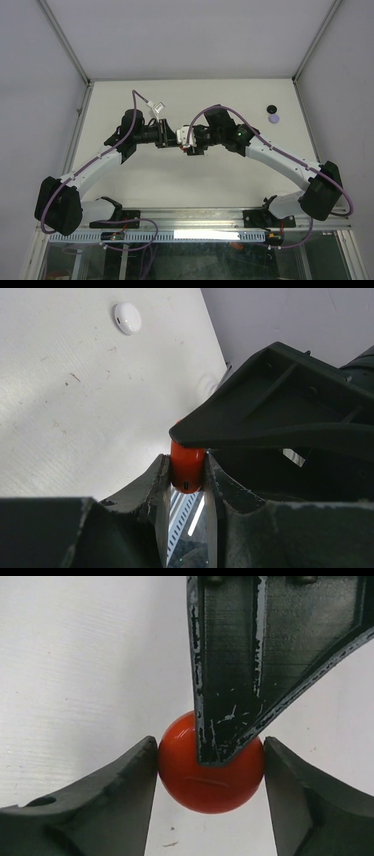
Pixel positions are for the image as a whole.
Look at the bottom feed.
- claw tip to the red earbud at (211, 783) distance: 2.2 cm
